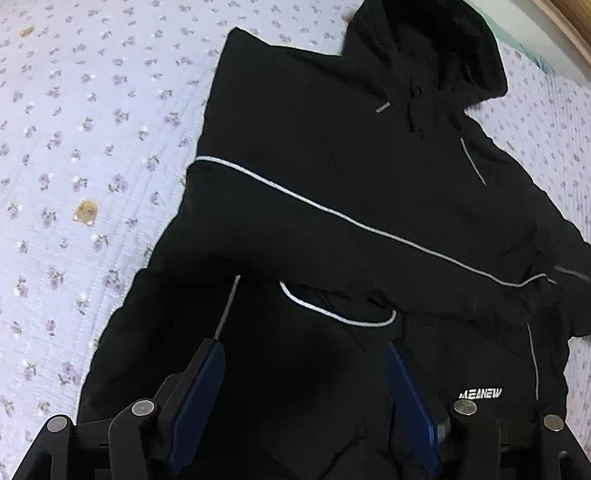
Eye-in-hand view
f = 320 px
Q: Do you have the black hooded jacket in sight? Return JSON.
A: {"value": true}
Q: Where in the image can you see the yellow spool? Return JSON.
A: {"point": null}
